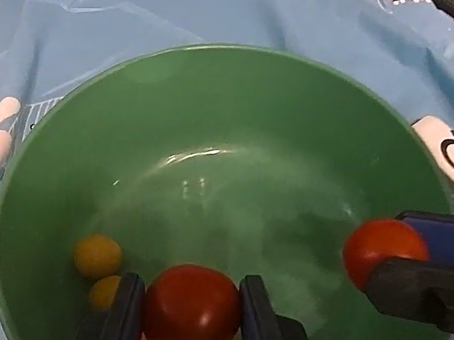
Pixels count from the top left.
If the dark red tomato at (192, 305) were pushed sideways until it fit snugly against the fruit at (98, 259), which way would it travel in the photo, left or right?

left

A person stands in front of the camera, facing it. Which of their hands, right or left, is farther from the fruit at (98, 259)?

left

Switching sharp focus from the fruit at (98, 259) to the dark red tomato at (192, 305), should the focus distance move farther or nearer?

nearer

